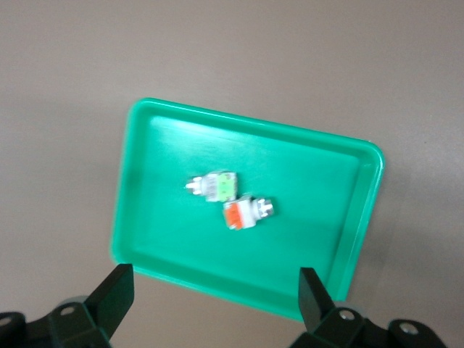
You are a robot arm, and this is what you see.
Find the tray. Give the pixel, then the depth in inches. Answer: x=304, y=155, 15 in
